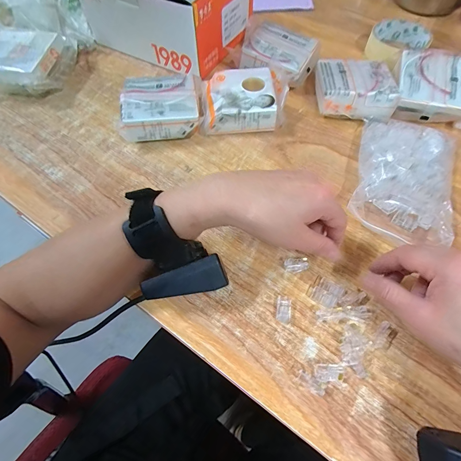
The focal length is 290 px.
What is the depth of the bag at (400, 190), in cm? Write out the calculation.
Edge pixels: (400, 120), (400, 243)
True size ≈ 13.5 cm
Apparent size = 243 - 120 = 123 px
Distance from the camera = focal length × true size / apparent size = 290 × 13.5 / 123 = 31.8 cm
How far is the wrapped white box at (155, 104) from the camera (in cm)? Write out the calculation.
Edge pixels: (119, 108), (199, 108)
True size ≈ 10.0 cm
Apparent size = 199 - 119 = 80 px
Distance from the camera = focal length × true size / apparent size = 290 × 10.0 / 80 = 36.2 cm
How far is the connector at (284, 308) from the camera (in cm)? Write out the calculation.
Edge pixels: (284, 296), (282, 323)
True size ≈ 2.5 cm
Apparent size = √((284 - 282)² + (323 - 296)²) = 27 px
Distance from the camera = focal length × true size / apparent size = 290 × 2.5 / 27 = 26.9 cm
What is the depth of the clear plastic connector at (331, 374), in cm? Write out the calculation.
Edge pixels: (314, 372), (344, 371)
True size ≈ 2.4 cm
Apparent size = √((344 - 314)² + (372 - 371)²) = 30 px
Distance from the camera = focal length × true size / apparent size = 290 × 2.4 / 30 = 23.2 cm
